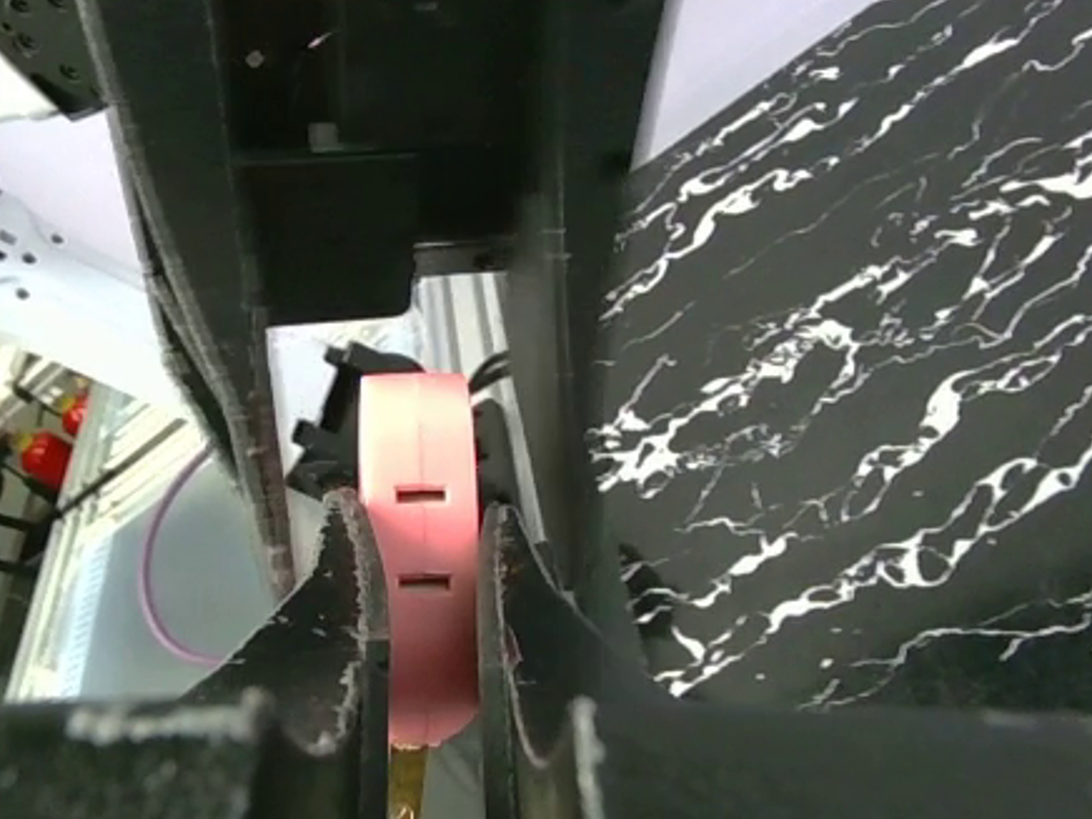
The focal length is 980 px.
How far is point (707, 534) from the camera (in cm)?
49.4
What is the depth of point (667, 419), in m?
0.556
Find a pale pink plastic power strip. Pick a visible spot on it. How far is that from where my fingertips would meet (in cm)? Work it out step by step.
Where the fingertips would meet: pixel (441, 522), depth ≈ 14.9 cm
Pale pink plastic power strip: pixel (419, 444), depth ≈ 14.4 cm
Forward = object depth − fingertip depth = 14.4 − 14.9 = -0.5 cm
Right of the fingertips ≈ -0.3 cm
Down from the fingertips ≈ -1.2 cm
Straight-line distance = √(forward² + right² + down²) = √((-0.5)² + (-0.3)² + (-1.2)²) = 1.3 cm
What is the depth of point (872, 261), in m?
0.523
